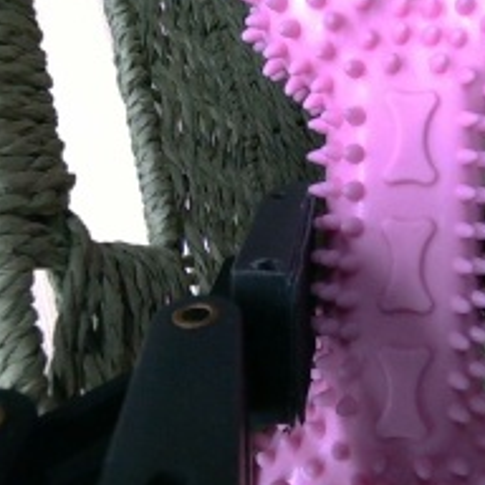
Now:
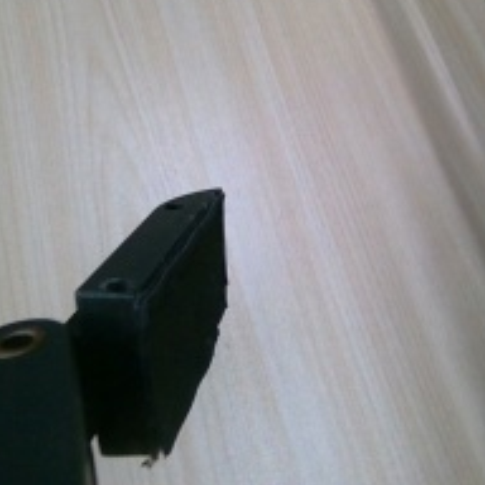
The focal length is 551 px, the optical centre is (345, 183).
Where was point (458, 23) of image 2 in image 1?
hidden
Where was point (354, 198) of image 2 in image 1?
hidden
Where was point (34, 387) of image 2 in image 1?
on the gripper
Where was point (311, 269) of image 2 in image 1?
hidden
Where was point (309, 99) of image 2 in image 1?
hidden
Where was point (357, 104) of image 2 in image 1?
hidden
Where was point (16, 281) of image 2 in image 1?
out of view
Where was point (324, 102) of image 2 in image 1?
hidden
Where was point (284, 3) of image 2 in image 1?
hidden
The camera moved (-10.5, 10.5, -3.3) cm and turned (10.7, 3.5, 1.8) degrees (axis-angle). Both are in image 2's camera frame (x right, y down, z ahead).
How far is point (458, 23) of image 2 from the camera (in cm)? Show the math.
Match in image 1: hidden, so can't triangulate
Estimated depth ≈ 22.5 cm
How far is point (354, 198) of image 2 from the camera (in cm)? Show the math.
Match in image 1: hidden, so can't triangulate
Estimated depth ≈ 21.2 cm
